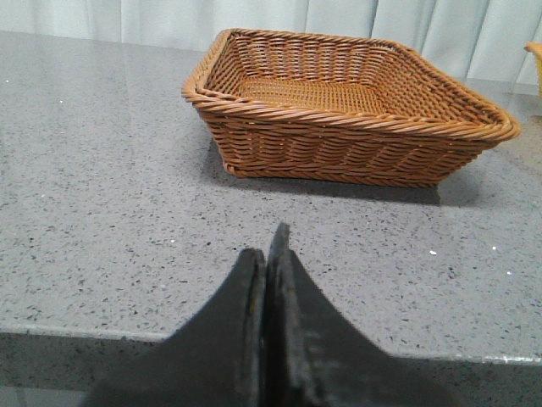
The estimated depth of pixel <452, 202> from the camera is 32.3 centimeters.
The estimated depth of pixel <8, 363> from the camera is 18.4 centimeters.
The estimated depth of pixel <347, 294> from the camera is 21.9 centimeters.
